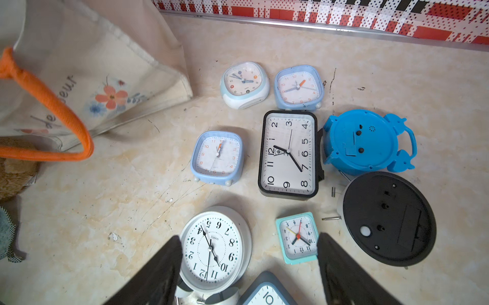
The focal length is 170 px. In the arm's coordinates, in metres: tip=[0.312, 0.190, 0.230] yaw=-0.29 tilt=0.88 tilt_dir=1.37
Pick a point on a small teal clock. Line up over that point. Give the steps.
Small teal clock: pixel (297, 238)
Spot straight below the gripper: (259, 235)
Gap right in the picture: about 0.060 m
Gap up in the picture: about -0.001 m
Picture right, in the arm's axes = (cos(yaw), sin(yaw)) = (cos(-0.29), sin(-0.29)) = (0.958, -0.286)
Picture up, in the arm's axes = (-sin(yaw), cos(yaw)) = (0.286, 0.958)
Move = gap right * picture right + gap up * picture up = 0.060 * (0.958, -0.286) + (-0.001) * (0.286, 0.958) = (0.057, -0.018) m
New position = tip + move = (0.312, 0.190) + (0.057, -0.018) = (0.369, 0.172) m
Length of the move = sqrt(0.057^2 + (-0.018)^2) = 0.060 m
Lined up before moving (within 0.02 m)? 0.060 >= 0.02, so no
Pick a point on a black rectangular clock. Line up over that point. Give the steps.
Black rectangular clock: pixel (288, 153)
Spot straight below the gripper: (259, 235)
Gap right in the picture: about 0.054 m
Gap up in the picture: about 0.126 m
Picture right, in the arm's axes = (cos(yaw), sin(yaw)) = (cos(-0.29), sin(-0.29)) = (0.958, -0.286)
Picture up, in the arm's axes = (-sin(yaw), cos(yaw)) = (0.286, 0.958)
Move = gap right * picture right + gap up * picture up = 0.054 * (0.958, -0.286) + 0.126 * (0.286, 0.958) = (0.088, 0.105) m
New position = tip + move = (0.312, 0.190) + (0.088, 0.105) = (0.400, 0.295) m
Length of the move = sqrt(0.088^2 + 0.105^2) = 0.137 m
Lined up before moving (within 0.02 m)? 0.137 >= 0.02, so no
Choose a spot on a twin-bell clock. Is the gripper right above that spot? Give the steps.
Twin-bell clock: pixel (212, 248)
Spot straight below the gripper: (259, 235)
Gap right in the picture: about -0.072 m
Gap up in the picture: about -0.015 m
Picture right, in the arm's axes = (cos(yaw), sin(yaw)) = (cos(-0.29), sin(-0.29)) = (0.958, -0.286)
Picture up, in the arm's axes = (-sin(yaw), cos(yaw)) = (0.286, 0.958)
Move = gap right * picture right + gap up * picture up = -0.072 * (0.958, -0.286) + (-0.015) * (0.286, 0.958) = (-0.073, 0.006) m
New position = tip + move = (0.312, 0.190) + (-0.073, 0.006) = (0.239, 0.196) m
Length of the move = sqrt((-0.073)^2 + 0.006^2) = 0.073 m
Lined up (within 0.02 m)? 0.073 >= 0.02, so no
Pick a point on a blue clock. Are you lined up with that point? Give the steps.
Blue clock: pixel (365, 142)
Spot straight below the gripper: (259, 235)
Gap right in the picture: about 0.184 m
Gap up in the picture: about 0.139 m
Picture right, in the arm's axes = (cos(yaw), sin(yaw)) = (cos(-0.29), sin(-0.29)) = (0.958, -0.286)
Picture up, in the arm's axes = (-sin(yaw), cos(yaw)) = (0.286, 0.958)
Move = gap right * picture right + gap up * picture up = 0.184 * (0.958, -0.286) + 0.139 * (0.286, 0.958) = (0.216, 0.081) m
New position = tip + move = (0.312, 0.190) + (0.216, 0.081) = (0.528, 0.271) m
Length of the move = sqrt(0.216^2 + 0.081^2) = 0.231 m
Lined up (within 0.02 m)? 0.231 >= 0.02, so no
